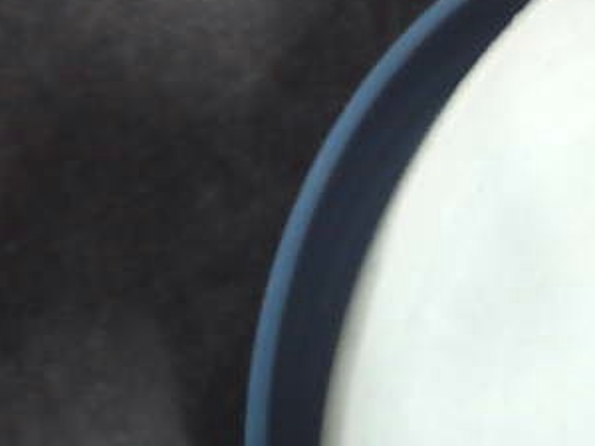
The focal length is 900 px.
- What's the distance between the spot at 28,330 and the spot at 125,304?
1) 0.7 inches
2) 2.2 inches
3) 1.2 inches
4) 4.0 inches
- 1)
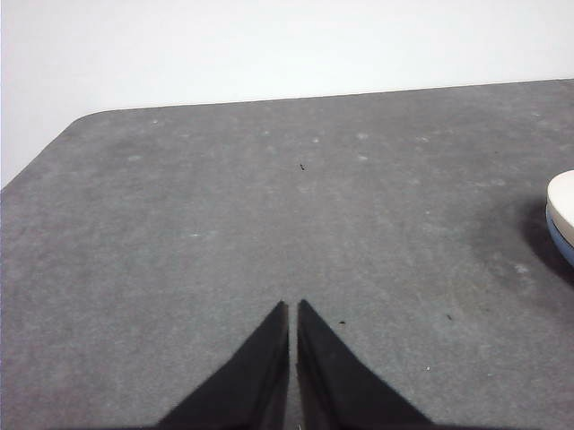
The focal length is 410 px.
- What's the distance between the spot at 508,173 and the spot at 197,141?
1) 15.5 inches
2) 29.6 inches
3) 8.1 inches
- 1)
